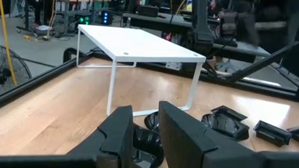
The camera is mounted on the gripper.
End effector frame, image vertical: up or down toward the plates near (226,123)? Answer in a sentence.
I'd say down.
Does the end effector need a leftward or rightward shift to align with the plates near (226,123)? Tell me briefly.
Should be right.
If the hand keeps moving straight where it points, how far until the fingertips are level with the plates near (226,123)? Tell me briefly.
27.1cm.
